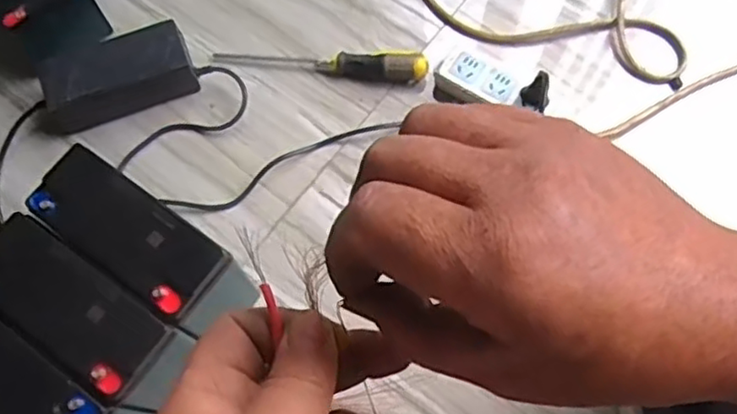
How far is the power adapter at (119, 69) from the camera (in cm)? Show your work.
Opposite edges: (43, 114), (192, 64)
Real size across the view ≈ 18.2 cm
Size in the image = √((192 − 43)² + (114 − 64)²) = 157 px
Focal length ≈ 670 px
Distance from the camera = focal length × real size ÷ size in the image = 670 × 18.2 ÷ 157 = 77.7 cm
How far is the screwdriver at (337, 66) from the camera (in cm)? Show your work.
Opposite edges: (215, 59), (428, 59)
Real size across the view ≈ 25.3 cm
Size in the image = 428 − 215 = 213 px
Distance from the camera = focal length × real size ÷ size in the image = 670 × 25.3 ÷ 213 = 79.6 cm
